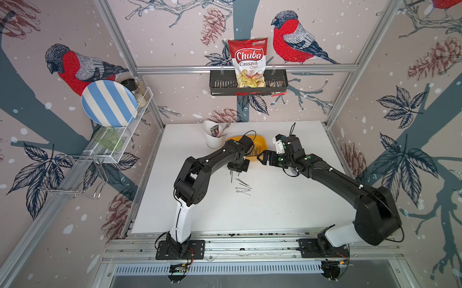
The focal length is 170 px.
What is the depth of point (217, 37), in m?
0.864
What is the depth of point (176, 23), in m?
0.813
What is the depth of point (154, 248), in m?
0.740
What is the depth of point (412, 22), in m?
0.668
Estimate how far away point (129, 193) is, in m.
0.921
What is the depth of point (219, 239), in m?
0.783
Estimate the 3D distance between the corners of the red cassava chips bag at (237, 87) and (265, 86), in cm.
14.6
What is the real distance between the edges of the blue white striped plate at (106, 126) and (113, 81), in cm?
19.8
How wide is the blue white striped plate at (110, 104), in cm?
19.7
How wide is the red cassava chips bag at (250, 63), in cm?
15.8
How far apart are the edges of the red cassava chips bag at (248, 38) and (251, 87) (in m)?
0.216
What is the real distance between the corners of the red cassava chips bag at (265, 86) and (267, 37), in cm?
22.1
